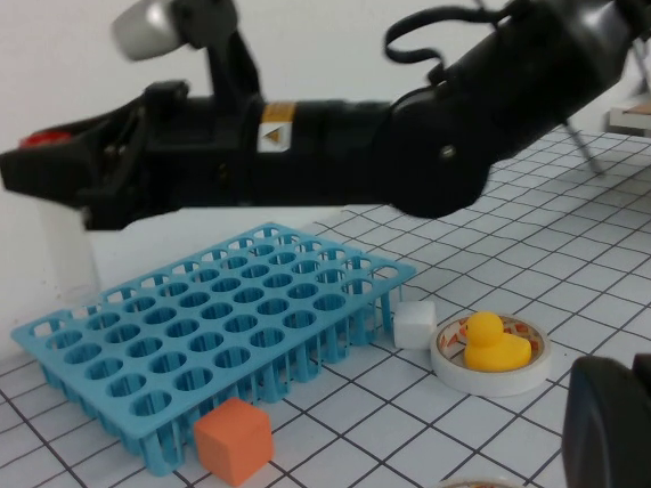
**Question:** Jaw opening for the white cube? Tell me briefly.
**Answer:** About 1.3 inches.

**Question:** Please report the distance between the lens and the rack. Answer in a sentence.
**Answer:** It's roughly 21.0 inches from the lens.

**Question:** Not the pixel distance, the real one: how far is the white cube @ (413, 324) from the rack @ (218, 327)? Answer in a sentence.
**Answer:** They're about 6.1 inches apart.

